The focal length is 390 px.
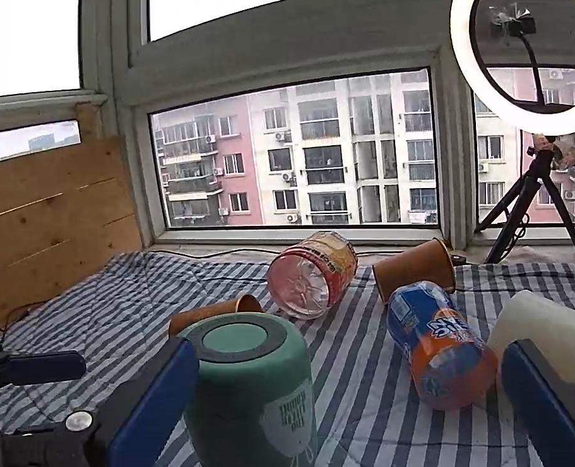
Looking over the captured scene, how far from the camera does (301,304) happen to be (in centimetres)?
44.7

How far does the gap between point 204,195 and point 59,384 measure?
0.583 meters

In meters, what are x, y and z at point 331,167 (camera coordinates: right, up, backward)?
(0.083, 0.126, -0.736)

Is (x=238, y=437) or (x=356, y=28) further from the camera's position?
(x=356, y=28)

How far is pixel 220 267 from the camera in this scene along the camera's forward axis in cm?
64.6

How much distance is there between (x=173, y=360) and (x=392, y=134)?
0.640 metres

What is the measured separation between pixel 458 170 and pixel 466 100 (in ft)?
0.380

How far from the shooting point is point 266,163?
79.1cm

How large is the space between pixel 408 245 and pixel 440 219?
7.5cm

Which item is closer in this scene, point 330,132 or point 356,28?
point 356,28

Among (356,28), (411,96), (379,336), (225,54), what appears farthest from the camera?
(225,54)

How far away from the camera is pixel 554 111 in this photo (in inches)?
15.75

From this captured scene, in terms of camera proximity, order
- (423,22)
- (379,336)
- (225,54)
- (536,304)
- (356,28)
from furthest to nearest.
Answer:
(225,54) > (356,28) > (423,22) > (379,336) > (536,304)

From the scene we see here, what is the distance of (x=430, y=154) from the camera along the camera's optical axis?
64.8 centimetres

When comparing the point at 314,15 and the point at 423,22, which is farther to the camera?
the point at 314,15

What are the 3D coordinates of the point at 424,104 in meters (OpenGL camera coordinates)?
(0.233, 0.227, -0.623)

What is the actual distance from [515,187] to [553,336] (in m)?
0.356

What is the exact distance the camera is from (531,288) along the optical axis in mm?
411

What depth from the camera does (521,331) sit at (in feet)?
0.816

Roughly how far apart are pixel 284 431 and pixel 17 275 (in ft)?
2.111

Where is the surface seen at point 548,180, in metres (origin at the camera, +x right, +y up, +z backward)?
(0.368, 0.077, -0.463)

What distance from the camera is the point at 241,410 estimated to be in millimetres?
172

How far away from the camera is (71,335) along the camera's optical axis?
0.476 metres
